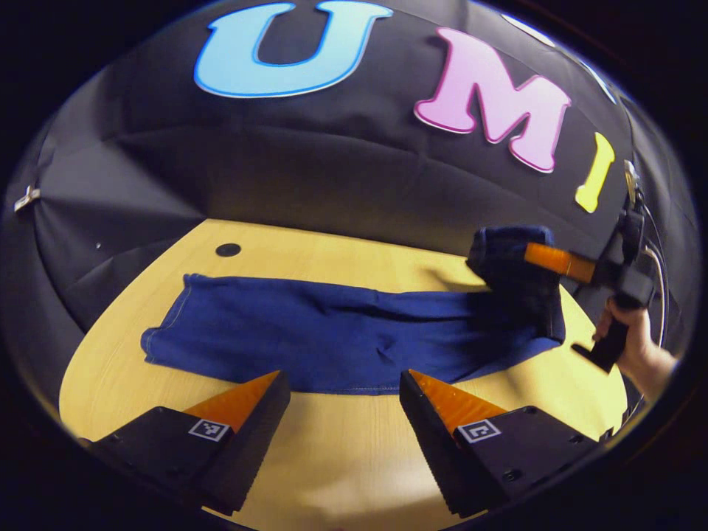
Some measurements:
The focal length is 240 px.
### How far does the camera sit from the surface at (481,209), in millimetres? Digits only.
447

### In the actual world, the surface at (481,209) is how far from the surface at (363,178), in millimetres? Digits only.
264

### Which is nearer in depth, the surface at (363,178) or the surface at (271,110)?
surface at (271,110)

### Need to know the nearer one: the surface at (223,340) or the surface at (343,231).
surface at (223,340)

